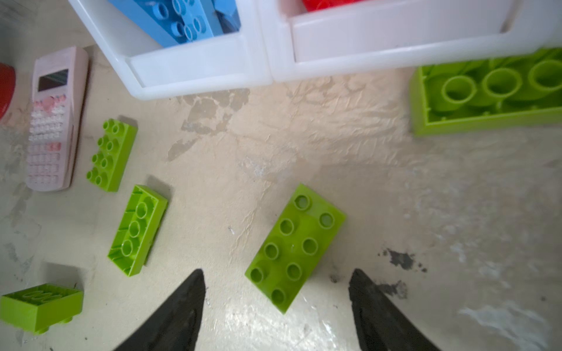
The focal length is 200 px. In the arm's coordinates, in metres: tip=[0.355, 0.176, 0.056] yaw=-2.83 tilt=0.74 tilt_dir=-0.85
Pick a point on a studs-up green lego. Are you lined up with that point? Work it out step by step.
Studs-up green lego: at (295, 247)
Where the gripper would land if lowered vertically: (287, 275)
Offset right in the picture ≈ 0.005 m
Offset up in the picture ≈ 0.013 m
Picture right, in the arm's axes = (cos(yaw), sin(yaw)) = (cos(-2.83), sin(-2.83)) = (-0.952, -0.307)
Picture up, in the arm's axes = (-sin(yaw), cos(yaw)) = (0.307, -0.952)
Move = offset right · picture right + offset up · picture up = 0.005 · (-0.952, -0.307) + 0.013 · (0.307, -0.952) = (-0.001, -0.014) m
New position = tip + move = (0.355, 0.176) + (-0.001, -0.014) = (0.354, 0.162) m
Distance to move = √((-0.001)² + (-0.014)²) = 0.014 m
Lined up (within 0.02 m)? 0.014 < 0.02, so yes
